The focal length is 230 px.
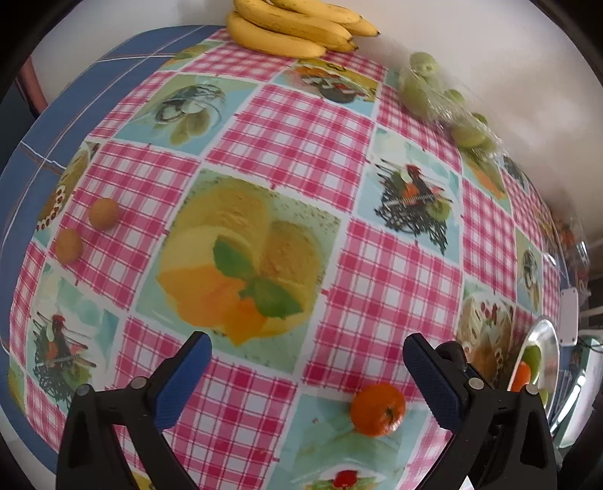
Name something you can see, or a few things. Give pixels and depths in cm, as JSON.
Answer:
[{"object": "orange", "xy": [378, 408], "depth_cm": 11.5}]

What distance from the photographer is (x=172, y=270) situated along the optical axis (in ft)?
0.446

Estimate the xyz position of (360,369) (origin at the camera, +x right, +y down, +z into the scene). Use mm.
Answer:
(38, 73, 146)

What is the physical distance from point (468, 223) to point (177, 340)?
28.6 centimetres

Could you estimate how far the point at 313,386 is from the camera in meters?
0.137

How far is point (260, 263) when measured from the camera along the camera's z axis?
0.150m

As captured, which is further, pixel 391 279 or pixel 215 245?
pixel 391 279

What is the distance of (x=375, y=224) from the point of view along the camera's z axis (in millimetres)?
176

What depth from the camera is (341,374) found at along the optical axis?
0.469ft

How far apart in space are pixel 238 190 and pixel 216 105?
0.359 ft

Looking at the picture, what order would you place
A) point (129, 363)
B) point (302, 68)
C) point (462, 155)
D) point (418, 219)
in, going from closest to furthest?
1. point (129, 363)
2. point (418, 219)
3. point (302, 68)
4. point (462, 155)

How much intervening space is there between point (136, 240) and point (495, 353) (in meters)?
0.352

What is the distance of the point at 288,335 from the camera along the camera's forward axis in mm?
142

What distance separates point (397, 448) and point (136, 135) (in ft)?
1.185

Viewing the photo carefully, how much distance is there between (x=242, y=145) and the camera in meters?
0.168

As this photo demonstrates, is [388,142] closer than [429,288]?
No

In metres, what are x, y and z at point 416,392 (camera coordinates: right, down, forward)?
(0.089, 0.102, 0.150)

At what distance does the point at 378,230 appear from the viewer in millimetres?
175
